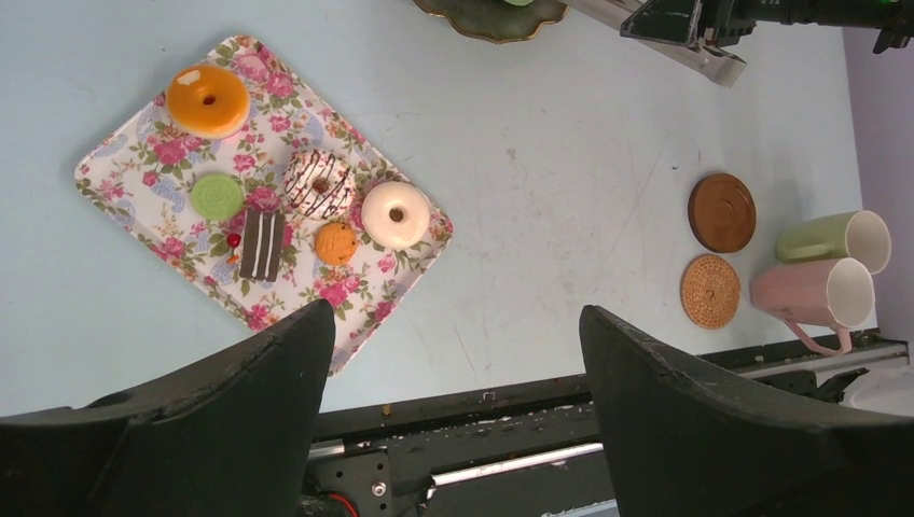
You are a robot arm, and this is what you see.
Q1. Looking at this photo, what's the depth of the green disc at pixel (216, 196) (inches)?
A1. approx. 17.2 in

Q2. Let's figure out how wide the green disc at pixel (216, 196) is. Answer in inches.
A2. approx. 1.8 in

Q3. In terms of distance to the camera, which is greater: the orange doughnut at pixel (208, 99) or the woven coaster at pixel (709, 292)?
A3. the woven coaster

Q4. Next: the pale green cup at pixel (835, 240) or the white doughnut at pixel (395, 213), which is closer to the camera?
A4. the white doughnut

Q5. In three-dimensional space, how far apart are the dark coaster at pixel (723, 211) and the floral cloth at pixel (140, 173) (inches)?
A5. approx. 27.0 in

Q6. How long is the chocolate bar at pixel (261, 243) in reality (inches)?
A6. approx. 2.5 in

Q7. hey which is further back, the dark coaster at pixel (723, 211) or the small orange biscuit at pixel (335, 242)
A7. the dark coaster

Q8. What's the camera's distance to the pink cup at pixel (814, 296) (inches)?
A8. approx. 21.6 in

